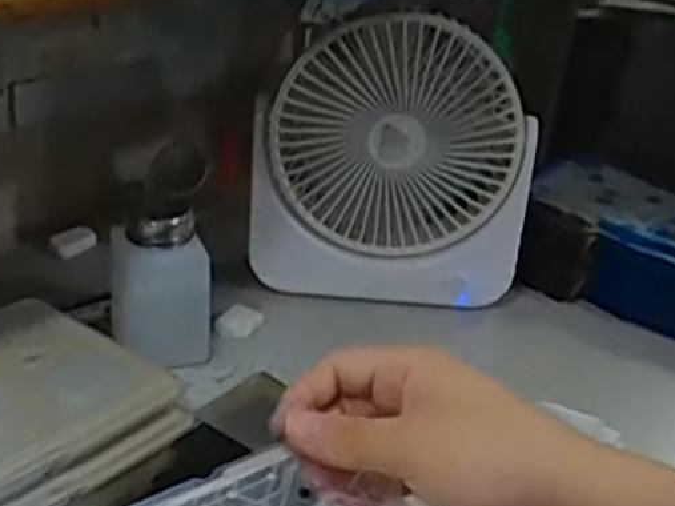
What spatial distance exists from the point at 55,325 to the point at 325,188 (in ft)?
0.76

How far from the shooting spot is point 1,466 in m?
0.40

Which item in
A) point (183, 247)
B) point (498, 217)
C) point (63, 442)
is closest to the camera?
point (63, 442)

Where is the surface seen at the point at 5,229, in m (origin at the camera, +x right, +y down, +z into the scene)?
(-0.268, -0.019, 0.751)

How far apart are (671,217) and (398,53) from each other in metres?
0.28

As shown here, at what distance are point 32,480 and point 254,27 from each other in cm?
46.8

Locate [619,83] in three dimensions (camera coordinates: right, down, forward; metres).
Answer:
(0.257, -0.154, 0.844)

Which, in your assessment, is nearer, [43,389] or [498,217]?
[43,389]

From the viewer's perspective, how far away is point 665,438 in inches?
22.37

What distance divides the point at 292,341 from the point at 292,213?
92 millimetres

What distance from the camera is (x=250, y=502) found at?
0.37 m

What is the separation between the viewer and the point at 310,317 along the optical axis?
64.9 centimetres

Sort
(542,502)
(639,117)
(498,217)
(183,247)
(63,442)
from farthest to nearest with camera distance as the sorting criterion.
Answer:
(639,117), (498,217), (183,247), (63,442), (542,502)

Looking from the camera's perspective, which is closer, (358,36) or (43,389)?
(43,389)

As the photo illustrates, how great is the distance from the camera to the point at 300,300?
0.67 m

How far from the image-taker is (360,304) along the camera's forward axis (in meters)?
0.67

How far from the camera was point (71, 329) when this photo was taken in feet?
1.60

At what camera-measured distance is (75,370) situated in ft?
1.46

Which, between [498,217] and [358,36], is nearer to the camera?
[358,36]

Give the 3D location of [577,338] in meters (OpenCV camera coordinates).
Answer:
(0.177, 0.064, 0.677)

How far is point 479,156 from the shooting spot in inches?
24.95

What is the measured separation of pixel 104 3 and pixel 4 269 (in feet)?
1.12

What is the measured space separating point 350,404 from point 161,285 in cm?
18.8
